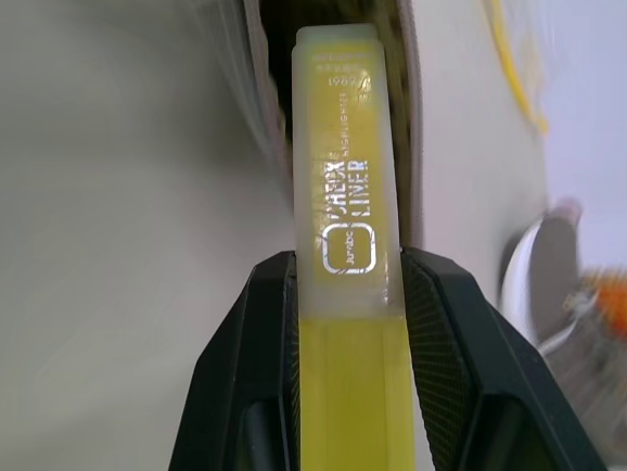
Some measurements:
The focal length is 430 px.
Input: Give me the range from the camera to the highlighter @ 346,199.
Output: 9.8 cm
Input: How far is the surface at 344,207 from me, looking through this camera?
Output: 9.8 cm
Input: Is the surface at 309,359 more remote from the camera than the surface at 284,331?
Output: Yes
Input: Say the depth of the surface at 207,381.
Output: 6.1 cm
Input: Which object, the surface at 381,346 or the surface at 247,351, has more distance to the camera?
Output: The surface at 381,346
Input: How far apart, point to point, are the highlighter @ 346,199 and the surface at 381,346?
Output: 3.4 cm
Input: What's the depth to the surface at 435,310?
Output: 7.2 cm
Input: Find the real distance, not the image one, between the surface at 435,310 and the surface at 344,207.
Output: 3.5 cm
